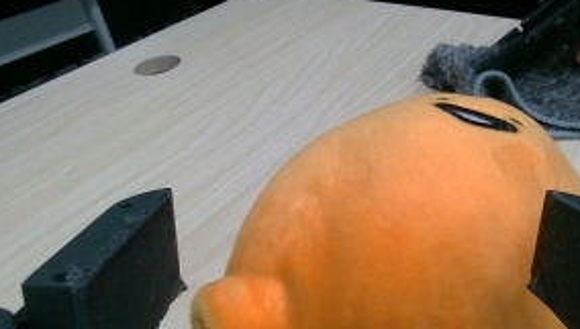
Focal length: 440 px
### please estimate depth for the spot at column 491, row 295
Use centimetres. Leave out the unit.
9.2

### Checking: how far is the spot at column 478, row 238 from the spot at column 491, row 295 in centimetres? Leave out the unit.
1.2

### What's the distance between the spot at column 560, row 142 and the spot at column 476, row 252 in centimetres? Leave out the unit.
24.5

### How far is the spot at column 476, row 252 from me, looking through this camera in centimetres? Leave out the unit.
9.4

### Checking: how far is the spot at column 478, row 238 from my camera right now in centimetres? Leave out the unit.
9.4

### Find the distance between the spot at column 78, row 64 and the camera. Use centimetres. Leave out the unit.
203.2

